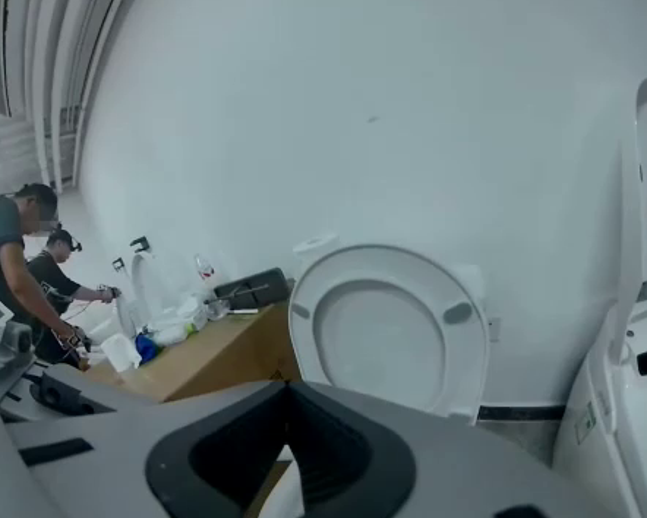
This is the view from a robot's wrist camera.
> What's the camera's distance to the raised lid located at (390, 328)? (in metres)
roughly 0.353m
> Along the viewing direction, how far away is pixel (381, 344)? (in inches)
roughly 14.5in
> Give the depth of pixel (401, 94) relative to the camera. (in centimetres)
roughly 44.9cm
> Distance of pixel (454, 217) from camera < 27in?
yes
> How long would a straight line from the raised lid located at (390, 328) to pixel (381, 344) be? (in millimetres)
roughly 38mm
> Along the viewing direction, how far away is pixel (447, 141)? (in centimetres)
roughly 45.1cm
